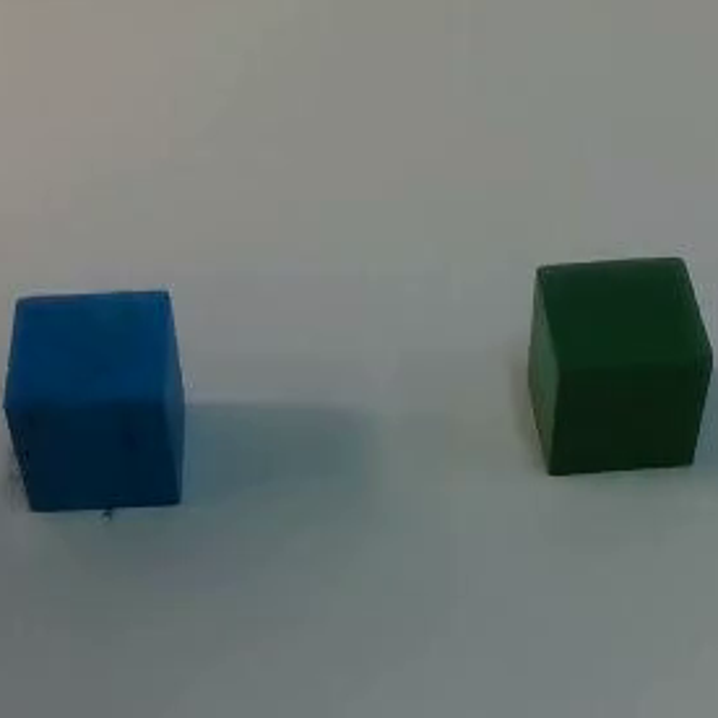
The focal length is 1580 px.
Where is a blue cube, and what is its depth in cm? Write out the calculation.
Pixel: (92, 388)
Endpoints: (89, 294), (99, 509)
Size in pixels = sqrt((99 - 89)^2 + (509 - 294)^2) = 215 px
True size: about 6.9 cm
Depth = focal length * true size / size in pixels = 1580 * 6.9 / 215 = 50.7 cm
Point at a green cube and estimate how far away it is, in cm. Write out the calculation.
Pixel: (617, 336)
Endpoints: (612, 261), (627, 466)
Size in pixels = sqrt((627 - 612)^2 + (466 - 261)^2) = 206 px
True size: about 6.7 cm
Depth = focal length * true size / size in pixels = 1580 * 6.7 / 206 = 51.4 cm
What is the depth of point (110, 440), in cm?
49.4
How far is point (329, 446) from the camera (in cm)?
53.5
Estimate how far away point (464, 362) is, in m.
0.560
